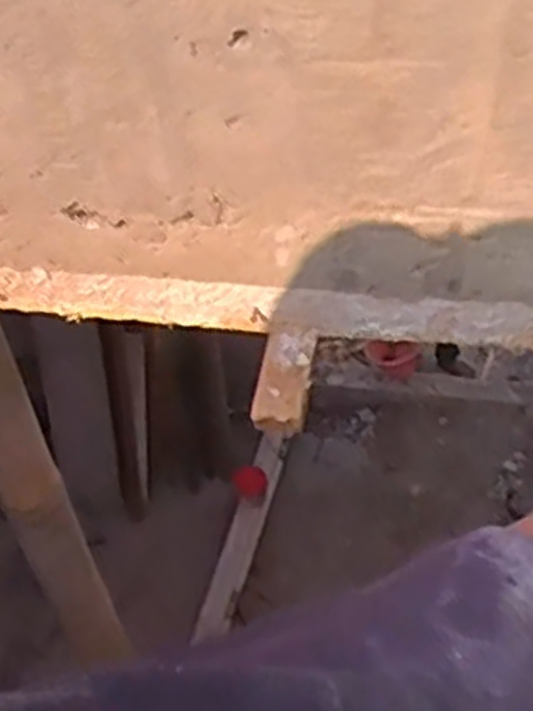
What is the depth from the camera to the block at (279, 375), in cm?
49.5
